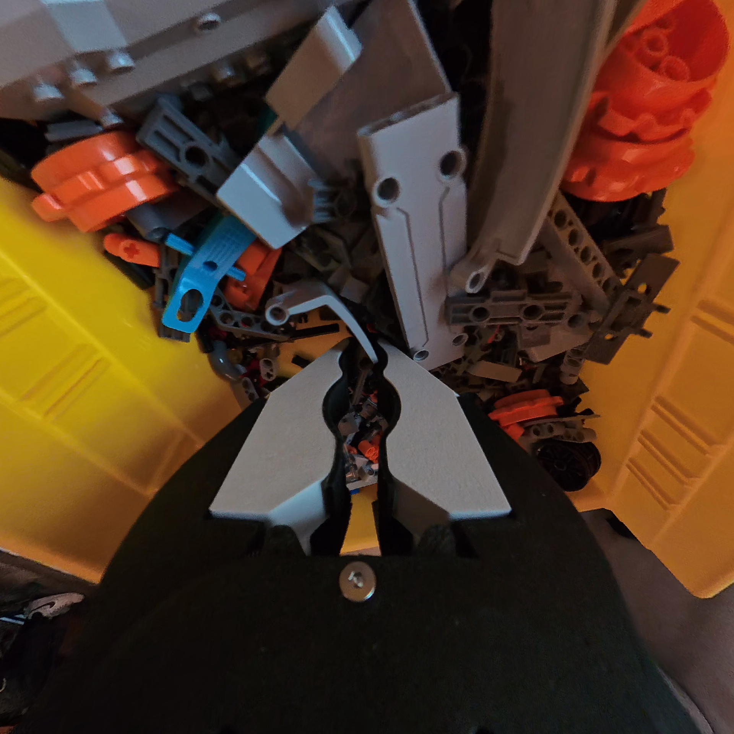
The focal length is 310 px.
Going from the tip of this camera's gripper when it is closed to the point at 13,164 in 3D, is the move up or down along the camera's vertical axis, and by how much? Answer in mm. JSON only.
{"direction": "up", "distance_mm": 39}

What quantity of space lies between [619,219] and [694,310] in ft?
0.130

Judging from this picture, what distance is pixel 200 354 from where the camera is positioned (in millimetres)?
144

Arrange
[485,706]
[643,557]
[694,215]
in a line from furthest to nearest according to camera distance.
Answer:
[643,557] → [694,215] → [485,706]

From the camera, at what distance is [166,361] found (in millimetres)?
126

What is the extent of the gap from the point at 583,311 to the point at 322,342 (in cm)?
11.4

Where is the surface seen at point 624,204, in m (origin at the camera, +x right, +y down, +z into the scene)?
(0.082, -0.051, 0.097)

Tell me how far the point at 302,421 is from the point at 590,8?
102 millimetres

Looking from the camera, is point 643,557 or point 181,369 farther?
point 643,557

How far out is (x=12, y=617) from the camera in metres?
2.145

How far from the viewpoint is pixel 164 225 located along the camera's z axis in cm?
9.6

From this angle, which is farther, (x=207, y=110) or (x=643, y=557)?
(x=643, y=557)

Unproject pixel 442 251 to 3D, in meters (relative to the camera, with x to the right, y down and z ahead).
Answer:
(0.022, -0.033, 0.089)

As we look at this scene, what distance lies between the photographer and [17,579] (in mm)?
2024

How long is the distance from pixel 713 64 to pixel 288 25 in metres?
0.096

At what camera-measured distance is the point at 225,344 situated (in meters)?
0.153

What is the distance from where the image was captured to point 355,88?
67 mm

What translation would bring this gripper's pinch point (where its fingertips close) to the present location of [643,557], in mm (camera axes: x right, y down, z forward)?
(272, 202, 149)

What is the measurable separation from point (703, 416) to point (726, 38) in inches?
4.30

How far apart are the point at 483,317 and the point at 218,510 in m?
0.095

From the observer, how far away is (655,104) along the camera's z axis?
7.2 centimetres

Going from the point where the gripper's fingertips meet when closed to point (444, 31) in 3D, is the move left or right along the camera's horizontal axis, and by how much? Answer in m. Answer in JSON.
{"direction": "right", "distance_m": 0.017}

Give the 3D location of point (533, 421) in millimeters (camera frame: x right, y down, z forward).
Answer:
(93, 31, 173)

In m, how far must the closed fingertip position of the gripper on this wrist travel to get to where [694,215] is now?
0.120

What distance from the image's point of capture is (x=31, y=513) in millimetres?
79

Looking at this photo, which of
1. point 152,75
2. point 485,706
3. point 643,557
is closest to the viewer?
point 485,706
